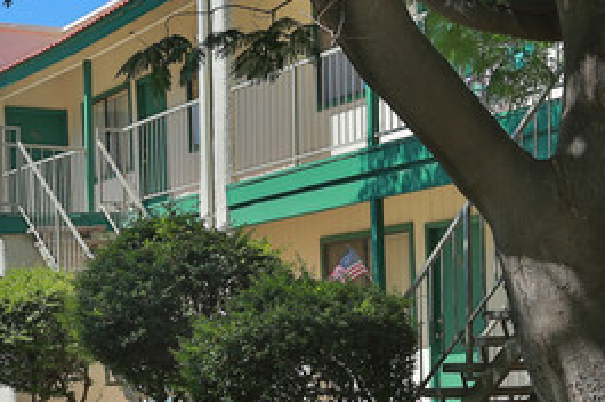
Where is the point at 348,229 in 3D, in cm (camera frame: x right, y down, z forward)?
(61, 39, 1819)

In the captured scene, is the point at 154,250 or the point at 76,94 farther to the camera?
the point at 76,94

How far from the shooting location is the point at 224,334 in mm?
10005

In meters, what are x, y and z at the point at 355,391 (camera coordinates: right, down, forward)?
(0.40, 1.45, 10.19)

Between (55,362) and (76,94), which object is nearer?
(55,362)

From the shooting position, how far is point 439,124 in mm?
6813

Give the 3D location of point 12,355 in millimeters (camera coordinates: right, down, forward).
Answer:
(-3422, 1818, 15768)

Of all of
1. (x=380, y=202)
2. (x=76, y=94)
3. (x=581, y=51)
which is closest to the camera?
(x=581, y=51)

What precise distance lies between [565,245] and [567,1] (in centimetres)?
142

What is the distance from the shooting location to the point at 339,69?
1708 centimetres

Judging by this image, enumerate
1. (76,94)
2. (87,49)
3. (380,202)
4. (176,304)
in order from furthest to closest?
(76,94) > (87,49) > (380,202) > (176,304)

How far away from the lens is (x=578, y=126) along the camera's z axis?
715cm

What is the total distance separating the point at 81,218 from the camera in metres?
19.5

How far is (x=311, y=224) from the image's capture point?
61.9ft

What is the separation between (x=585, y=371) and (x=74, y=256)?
1348 centimetres

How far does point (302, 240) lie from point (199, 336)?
8.80 metres

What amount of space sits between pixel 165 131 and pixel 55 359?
15.3ft

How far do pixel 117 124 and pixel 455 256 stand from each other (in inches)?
451

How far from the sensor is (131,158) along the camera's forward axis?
2223 centimetres

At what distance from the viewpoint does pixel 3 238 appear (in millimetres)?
19749

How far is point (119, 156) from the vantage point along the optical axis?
21.7m

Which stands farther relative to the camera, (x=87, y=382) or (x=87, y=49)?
(x=87, y=49)

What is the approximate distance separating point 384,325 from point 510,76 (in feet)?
7.00
